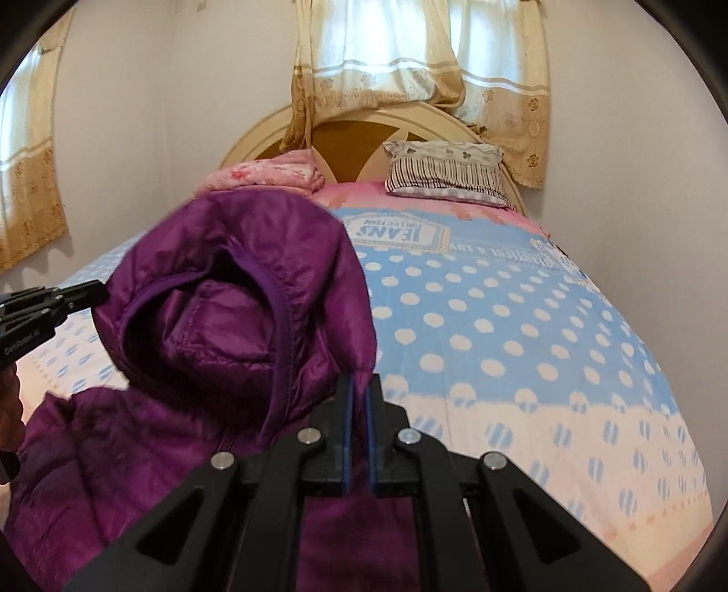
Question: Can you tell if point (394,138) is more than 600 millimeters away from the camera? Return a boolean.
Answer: True

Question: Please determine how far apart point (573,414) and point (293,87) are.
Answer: Around 1712 millimeters

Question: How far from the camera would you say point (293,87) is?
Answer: Around 1132 millimeters

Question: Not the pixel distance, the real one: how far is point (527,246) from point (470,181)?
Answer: Around 608 millimeters

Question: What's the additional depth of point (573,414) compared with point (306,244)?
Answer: Around 84 millimeters

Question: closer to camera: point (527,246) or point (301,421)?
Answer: Point (301,421)

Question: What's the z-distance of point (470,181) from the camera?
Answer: Around 1104 millimeters

